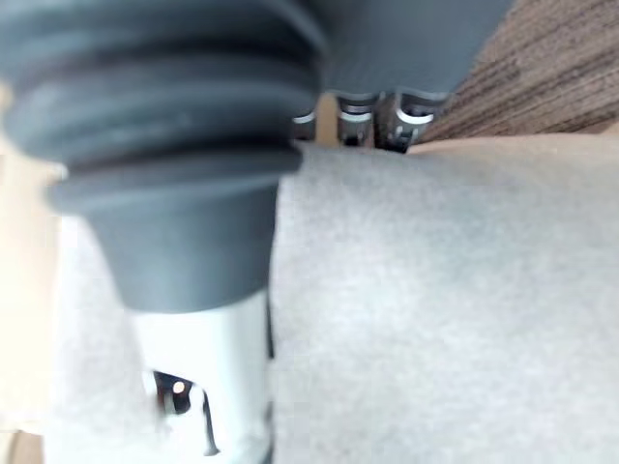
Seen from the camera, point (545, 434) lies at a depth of 4 inches.
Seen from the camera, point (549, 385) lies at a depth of 4 inches.
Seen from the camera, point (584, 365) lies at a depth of 4 inches.
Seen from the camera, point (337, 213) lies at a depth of 5 inches.
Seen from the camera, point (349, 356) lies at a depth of 4 inches.
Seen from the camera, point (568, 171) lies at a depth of 5 inches.
